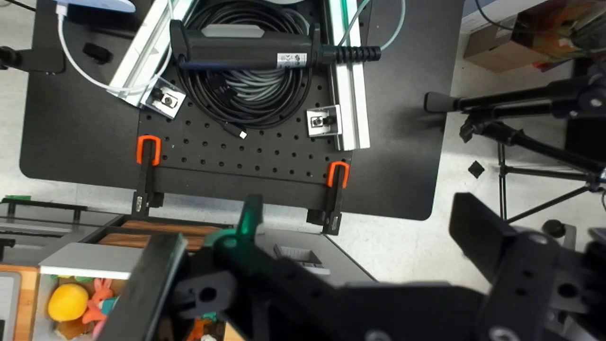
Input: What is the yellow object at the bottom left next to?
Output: An orange-red toy
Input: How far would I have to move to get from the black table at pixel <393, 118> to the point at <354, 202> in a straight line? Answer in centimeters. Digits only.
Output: 14.6
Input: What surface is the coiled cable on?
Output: A black perforated board
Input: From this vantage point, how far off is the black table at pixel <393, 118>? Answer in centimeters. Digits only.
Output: 54.5
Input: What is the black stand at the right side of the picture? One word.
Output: Tripod
